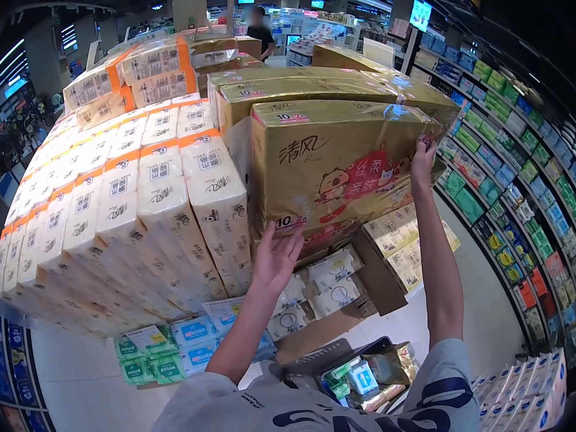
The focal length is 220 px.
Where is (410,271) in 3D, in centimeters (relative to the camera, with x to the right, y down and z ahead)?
(42.2, 18.9, 66.4)

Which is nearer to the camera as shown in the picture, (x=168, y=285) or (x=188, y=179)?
(x=188, y=179)

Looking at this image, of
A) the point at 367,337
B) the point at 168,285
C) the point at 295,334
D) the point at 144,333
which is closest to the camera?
the point at 168,285

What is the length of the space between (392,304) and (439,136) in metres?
0.678

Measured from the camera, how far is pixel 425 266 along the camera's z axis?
35.0cm

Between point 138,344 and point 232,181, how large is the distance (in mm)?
772

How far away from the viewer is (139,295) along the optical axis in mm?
443

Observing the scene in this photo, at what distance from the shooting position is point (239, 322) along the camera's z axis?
1.162 ft

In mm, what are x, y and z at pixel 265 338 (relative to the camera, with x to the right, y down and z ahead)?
(-82, 450, 731)

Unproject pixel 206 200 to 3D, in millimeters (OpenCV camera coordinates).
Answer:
(-123, -24, 323)

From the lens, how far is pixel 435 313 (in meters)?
0.294

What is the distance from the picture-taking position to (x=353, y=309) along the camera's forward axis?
92.1cm

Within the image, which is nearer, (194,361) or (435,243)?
(435,243)

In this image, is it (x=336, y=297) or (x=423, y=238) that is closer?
(x=423, y=238)

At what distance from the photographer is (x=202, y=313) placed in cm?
73.5

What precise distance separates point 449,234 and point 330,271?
0.582m

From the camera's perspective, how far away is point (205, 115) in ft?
1.592

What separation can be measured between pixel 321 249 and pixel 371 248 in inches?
7.09

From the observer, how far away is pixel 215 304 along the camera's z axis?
0.657 meters

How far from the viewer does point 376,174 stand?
1.437 feet

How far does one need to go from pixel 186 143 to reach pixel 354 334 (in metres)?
1.572

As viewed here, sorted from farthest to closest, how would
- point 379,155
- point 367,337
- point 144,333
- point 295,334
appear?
point 367,337
point 295,334
point 144,333
point 379,155

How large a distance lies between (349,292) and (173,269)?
646 millimetres
